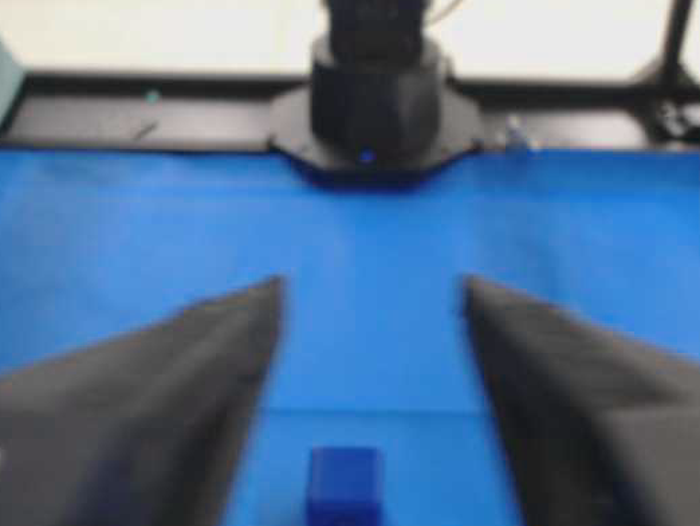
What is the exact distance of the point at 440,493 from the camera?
0.47 meters

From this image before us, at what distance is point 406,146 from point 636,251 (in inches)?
8.52

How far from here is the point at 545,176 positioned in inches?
29.69

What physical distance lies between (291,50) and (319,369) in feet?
6.30

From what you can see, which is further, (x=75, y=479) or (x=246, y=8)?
(x=246, y=8)

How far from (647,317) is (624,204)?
0.15m

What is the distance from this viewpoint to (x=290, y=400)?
537mm

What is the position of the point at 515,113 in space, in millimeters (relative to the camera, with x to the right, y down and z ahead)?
(170, -154, 873)

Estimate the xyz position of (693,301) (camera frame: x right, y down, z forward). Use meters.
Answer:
(0.250, 0.028, 0.617)

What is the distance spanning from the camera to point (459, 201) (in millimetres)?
725

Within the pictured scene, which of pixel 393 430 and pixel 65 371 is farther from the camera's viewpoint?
pixel 393 430

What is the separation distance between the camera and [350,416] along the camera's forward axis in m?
0.53

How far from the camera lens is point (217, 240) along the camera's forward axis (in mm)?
678

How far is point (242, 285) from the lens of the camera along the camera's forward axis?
0.63 metres

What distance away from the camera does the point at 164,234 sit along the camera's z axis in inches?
27.03

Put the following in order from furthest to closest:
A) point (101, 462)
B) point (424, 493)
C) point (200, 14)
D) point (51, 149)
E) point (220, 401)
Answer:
1. point (200, 14)
2. point (51, 149)
3. point (424, 493)
4. point (220, 401)
5. point (101, 462)

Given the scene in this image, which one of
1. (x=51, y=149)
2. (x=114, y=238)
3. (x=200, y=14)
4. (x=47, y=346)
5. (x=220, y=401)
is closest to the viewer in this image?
(x=220, y=401)

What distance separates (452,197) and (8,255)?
361 mm

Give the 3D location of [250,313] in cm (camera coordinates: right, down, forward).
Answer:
(-1.7, 0.8, 14.2)

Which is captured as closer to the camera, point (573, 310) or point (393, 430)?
point (393, 430)

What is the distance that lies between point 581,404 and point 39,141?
768 millimetres

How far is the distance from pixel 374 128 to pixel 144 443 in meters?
0.66

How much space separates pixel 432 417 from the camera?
52.3 centimetres
